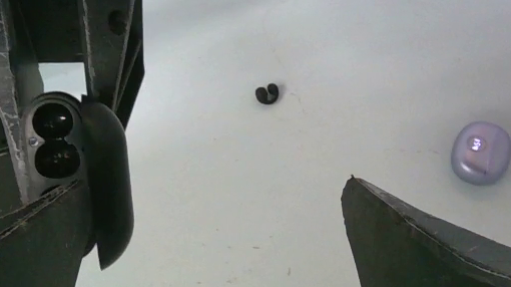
remaining fingertip advance to the black earbud at (x=266, y=93) ... 10.3 in
the black earbud at (x=266, y=93) offset from gripper (L/R) ... 2.1 in to the right
